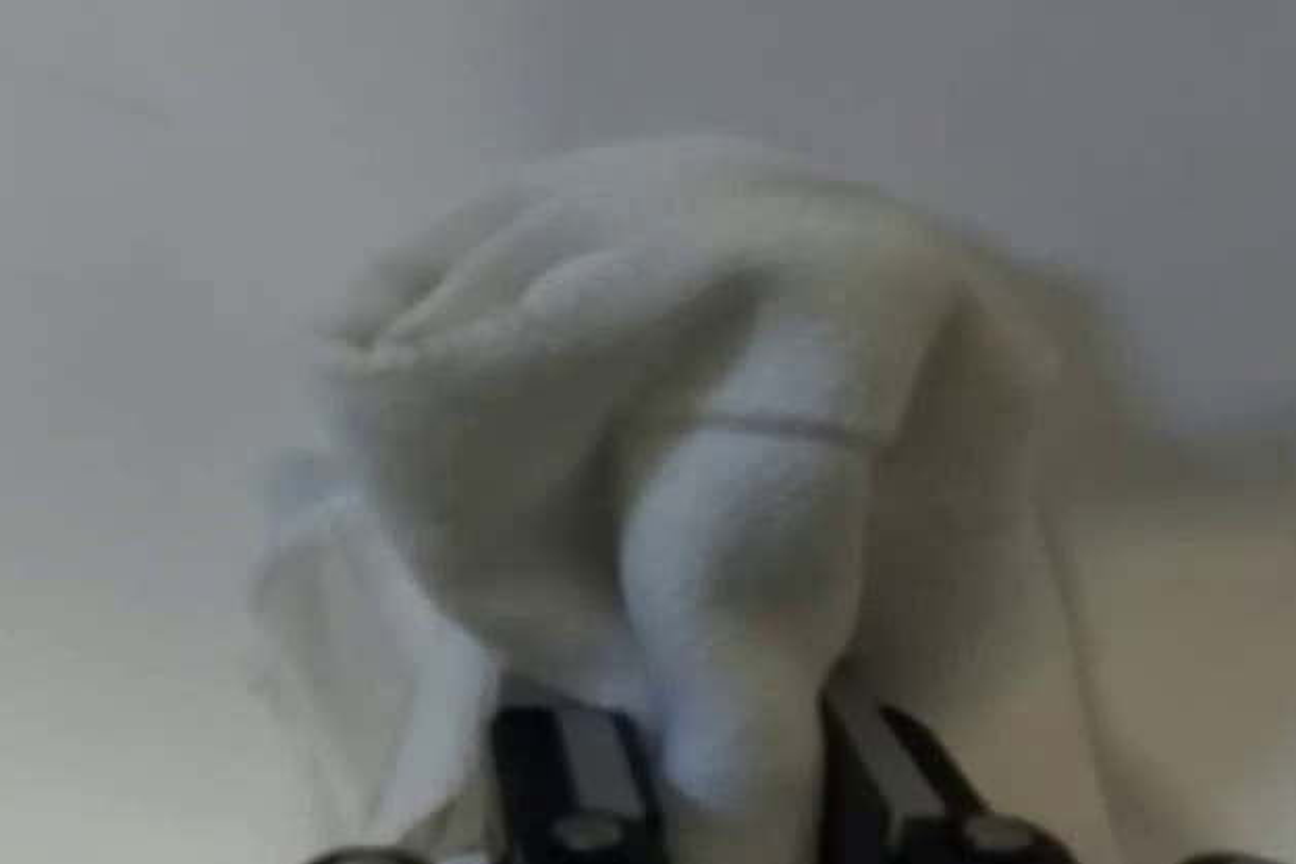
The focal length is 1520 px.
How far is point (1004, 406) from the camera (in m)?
0.16
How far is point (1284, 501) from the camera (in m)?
0.16
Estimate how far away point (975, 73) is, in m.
0.16
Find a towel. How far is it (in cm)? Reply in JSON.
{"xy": [657, 499], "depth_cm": 15.5}
